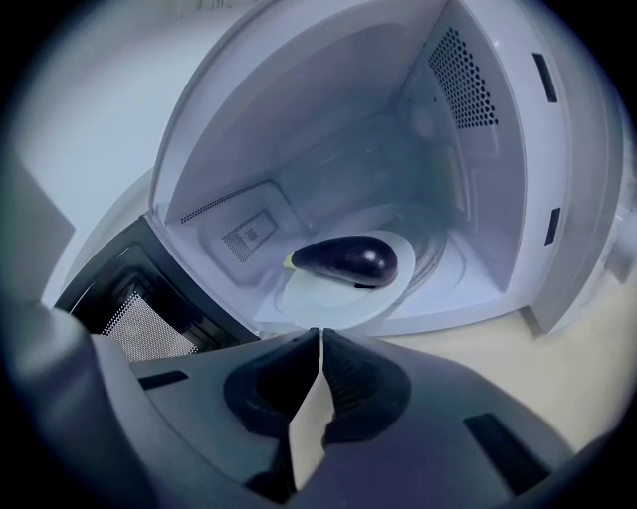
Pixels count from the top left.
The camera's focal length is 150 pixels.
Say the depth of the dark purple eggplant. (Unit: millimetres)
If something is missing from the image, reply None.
about 141mm
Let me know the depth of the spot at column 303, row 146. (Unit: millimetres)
about 230mm
